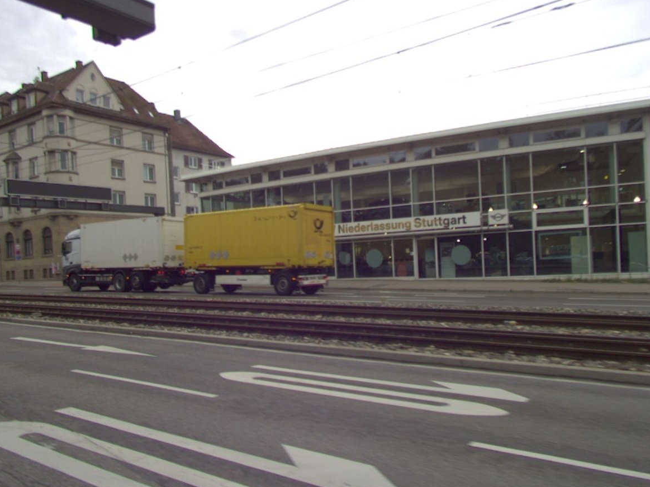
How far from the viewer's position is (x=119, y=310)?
65.5 ft

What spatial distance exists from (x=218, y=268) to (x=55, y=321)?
35.8 feet

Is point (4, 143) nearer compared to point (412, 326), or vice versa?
point (412, 326)

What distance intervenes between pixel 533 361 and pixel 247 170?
31828 millimetres

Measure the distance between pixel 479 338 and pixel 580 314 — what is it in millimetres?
4976

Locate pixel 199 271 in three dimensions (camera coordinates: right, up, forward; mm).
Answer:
(-6226, -1330, 27283)

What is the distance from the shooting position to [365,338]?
10360mm

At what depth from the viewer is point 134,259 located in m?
30.1

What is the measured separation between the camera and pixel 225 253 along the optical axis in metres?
26.3

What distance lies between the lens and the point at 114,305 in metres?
20.7

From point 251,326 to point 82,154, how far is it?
153 feet

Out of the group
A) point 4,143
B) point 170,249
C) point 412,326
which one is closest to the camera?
point 412,326

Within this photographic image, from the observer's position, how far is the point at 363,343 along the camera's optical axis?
1044cm

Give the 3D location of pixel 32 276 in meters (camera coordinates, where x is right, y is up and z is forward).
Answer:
(-29.32, -3.20, 53.91)

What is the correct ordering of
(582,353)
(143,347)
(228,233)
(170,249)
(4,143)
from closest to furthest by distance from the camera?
(582,353)
(143,347)
(228,233)
(170,249)
(4,143)

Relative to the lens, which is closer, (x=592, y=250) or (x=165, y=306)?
(x=165, y=306)

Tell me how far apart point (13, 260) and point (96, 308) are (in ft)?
138

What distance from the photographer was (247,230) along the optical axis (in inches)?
1010

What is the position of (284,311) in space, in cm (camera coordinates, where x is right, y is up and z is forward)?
(-120, -198, 1647)

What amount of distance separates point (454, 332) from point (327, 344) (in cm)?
258

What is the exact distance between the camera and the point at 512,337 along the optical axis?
1035 cm

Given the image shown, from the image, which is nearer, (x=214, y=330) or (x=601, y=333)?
(x=601, y=333)

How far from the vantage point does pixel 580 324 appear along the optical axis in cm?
1182
